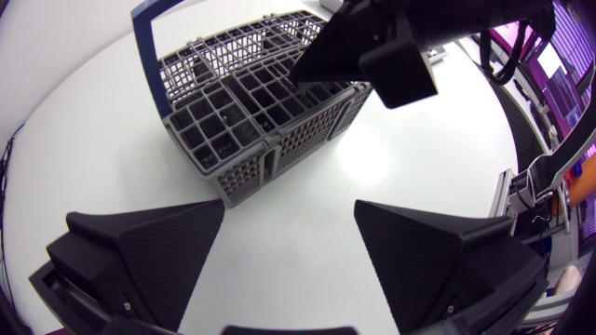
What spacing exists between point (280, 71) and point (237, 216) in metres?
0.166

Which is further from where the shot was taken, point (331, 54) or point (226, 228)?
point (226, 228)

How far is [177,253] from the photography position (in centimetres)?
6.5

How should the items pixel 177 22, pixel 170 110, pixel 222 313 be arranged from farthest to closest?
pixel 177 22 → pixel 222 313 → pixel 170 110

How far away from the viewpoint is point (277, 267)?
0.212 meters

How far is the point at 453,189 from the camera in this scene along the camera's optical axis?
285 mm

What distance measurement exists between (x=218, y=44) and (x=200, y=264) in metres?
0.197

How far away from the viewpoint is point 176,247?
6.4 centimetres

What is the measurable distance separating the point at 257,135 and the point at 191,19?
46.8 cm

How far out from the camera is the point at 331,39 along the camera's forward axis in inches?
3.72

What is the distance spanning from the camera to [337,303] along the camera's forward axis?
0.197m

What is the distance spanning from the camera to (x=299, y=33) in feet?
0.704

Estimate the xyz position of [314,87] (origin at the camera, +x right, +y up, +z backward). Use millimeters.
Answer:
(22, 56, -179)

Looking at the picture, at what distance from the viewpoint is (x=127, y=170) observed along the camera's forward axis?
233mm

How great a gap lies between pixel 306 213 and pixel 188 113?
173mm

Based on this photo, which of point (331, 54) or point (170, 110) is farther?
point (170, 110)

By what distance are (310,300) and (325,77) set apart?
227 mm

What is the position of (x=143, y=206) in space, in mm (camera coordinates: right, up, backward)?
(-187, -70, -218)

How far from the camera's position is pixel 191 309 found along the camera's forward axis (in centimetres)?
17.3

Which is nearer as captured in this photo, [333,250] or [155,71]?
[155,71]

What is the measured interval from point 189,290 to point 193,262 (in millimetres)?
14

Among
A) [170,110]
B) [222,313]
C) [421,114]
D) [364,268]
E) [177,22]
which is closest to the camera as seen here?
[170,110]

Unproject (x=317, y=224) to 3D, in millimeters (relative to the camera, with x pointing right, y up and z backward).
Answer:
(33, -87, -240)
